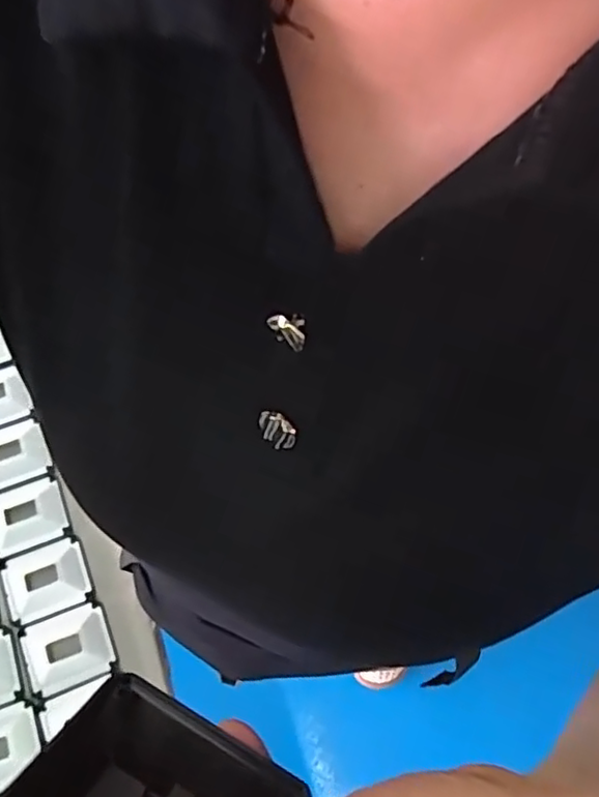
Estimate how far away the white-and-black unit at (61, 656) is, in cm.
58.8
